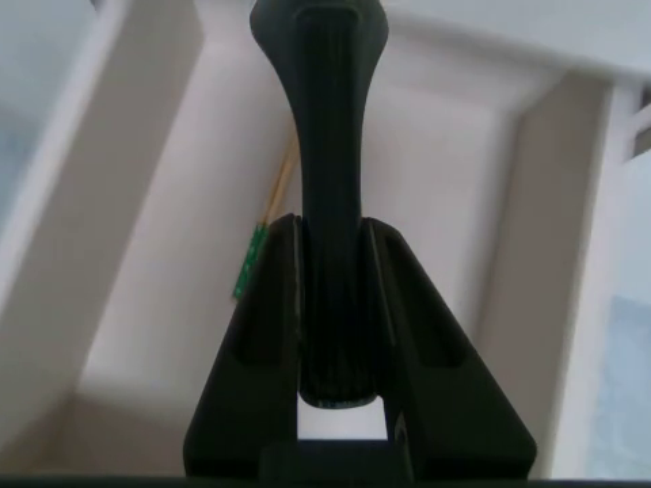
Q1. i need the depth for the drawer at column 125, row 204
[A] 14.5 inches
[B] 7.6 inches
[C] 53.3 inches
[D] 27.8 inches
A1. A

Q2. am i right that point column 228, row 190 is further from camera than point column 40, row 256
[A] Yes
[B] No
A2. A

Q3. Which is closer to where the photo was taken from, point column 625, row 114 or point column 181, row 381?
[A] point column 181, row 381
[B] point column 625, row 114
A3. B

